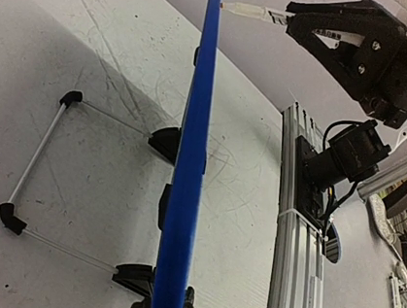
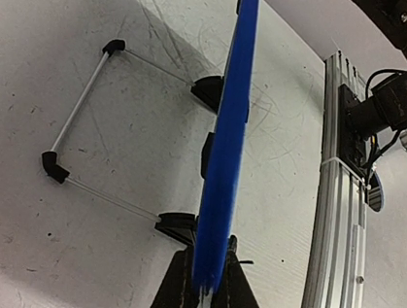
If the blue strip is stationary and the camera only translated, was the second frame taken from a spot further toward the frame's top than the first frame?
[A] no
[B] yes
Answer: [A] no
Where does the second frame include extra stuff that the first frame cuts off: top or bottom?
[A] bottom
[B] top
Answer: [A] bottom
